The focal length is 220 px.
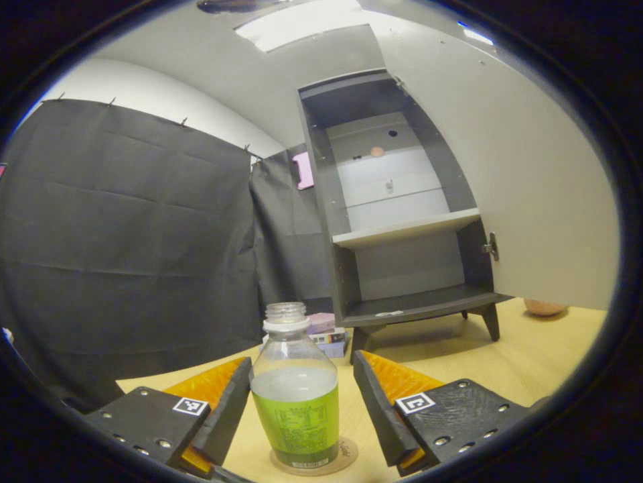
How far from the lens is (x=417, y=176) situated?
728mm

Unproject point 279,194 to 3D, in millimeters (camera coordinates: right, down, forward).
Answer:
(-272, -356, 1367)

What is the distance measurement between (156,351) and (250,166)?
1559mm

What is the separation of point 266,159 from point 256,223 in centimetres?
60.5

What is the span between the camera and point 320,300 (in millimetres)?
1098

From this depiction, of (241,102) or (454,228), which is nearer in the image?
(454,228)

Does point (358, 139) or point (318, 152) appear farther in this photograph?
point (358, 139)

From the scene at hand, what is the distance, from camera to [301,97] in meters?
0.618

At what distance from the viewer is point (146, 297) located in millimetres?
664

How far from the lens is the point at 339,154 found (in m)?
0.838

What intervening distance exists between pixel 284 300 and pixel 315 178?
87.4cm

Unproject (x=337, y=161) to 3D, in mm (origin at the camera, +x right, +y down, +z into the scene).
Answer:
(73, -377, 838)

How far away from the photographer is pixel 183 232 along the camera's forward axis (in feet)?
3.027

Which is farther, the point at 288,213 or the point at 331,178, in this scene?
the point at 288,213

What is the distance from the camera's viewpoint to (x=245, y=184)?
4.718ft

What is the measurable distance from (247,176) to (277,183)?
29.5 cm

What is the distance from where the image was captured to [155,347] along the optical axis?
609mm
